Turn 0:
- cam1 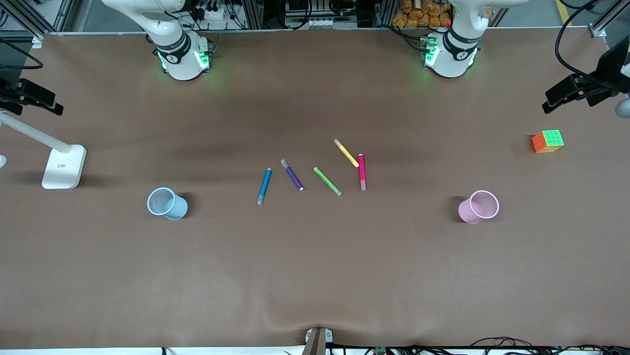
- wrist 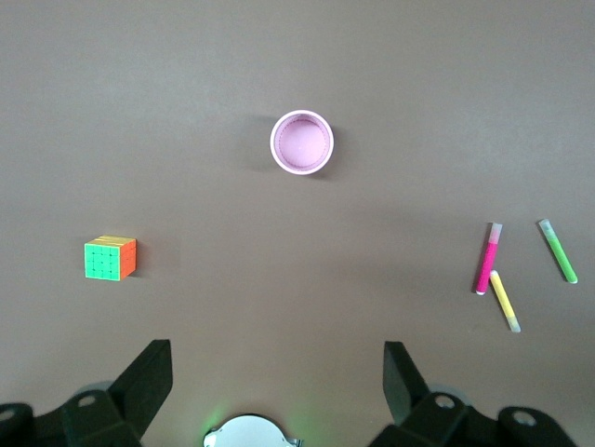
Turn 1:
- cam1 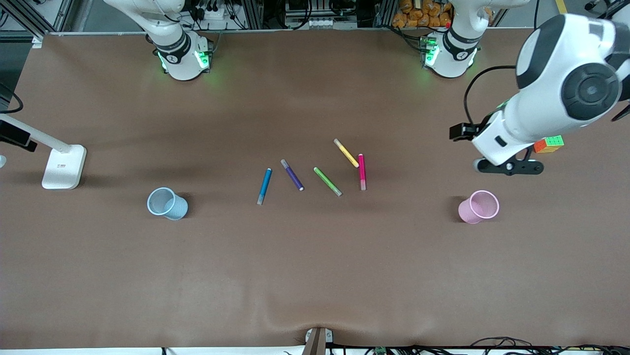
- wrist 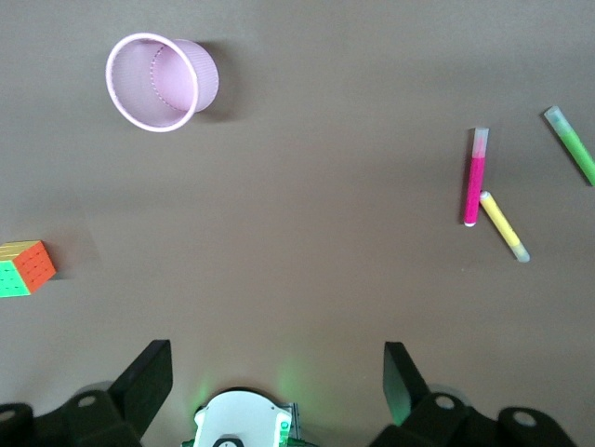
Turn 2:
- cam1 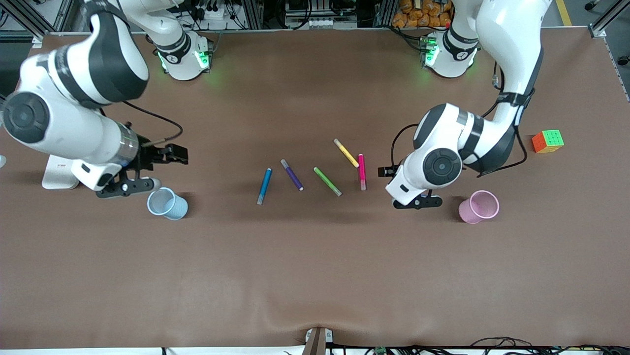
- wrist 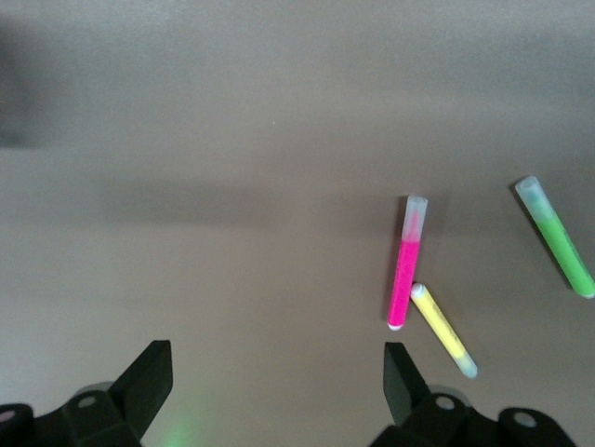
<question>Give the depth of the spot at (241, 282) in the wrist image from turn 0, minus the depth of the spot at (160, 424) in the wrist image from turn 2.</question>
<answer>21.0 centimeters.</answer>
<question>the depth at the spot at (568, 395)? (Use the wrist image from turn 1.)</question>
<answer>64.4 centimeters.</answer>
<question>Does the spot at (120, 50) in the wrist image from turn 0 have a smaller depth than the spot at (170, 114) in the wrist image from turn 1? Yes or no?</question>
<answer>No.</answer>
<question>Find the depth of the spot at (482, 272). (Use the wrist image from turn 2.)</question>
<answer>31.2 centimeters.</answer>
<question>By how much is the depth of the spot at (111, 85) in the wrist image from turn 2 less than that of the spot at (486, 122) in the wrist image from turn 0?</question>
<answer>34.0 centimeters.</answer>
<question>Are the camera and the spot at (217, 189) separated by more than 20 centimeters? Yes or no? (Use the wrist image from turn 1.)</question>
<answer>Yes.</answer>
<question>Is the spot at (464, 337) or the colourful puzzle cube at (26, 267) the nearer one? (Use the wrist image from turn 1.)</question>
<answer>The colourful puzzle cube at (26, 267).</answer>
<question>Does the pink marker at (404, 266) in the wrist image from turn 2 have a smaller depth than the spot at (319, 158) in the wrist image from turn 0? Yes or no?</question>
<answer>Yes.</answer>
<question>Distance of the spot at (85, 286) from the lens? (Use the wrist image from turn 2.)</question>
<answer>34.3 centimeters.</answer>
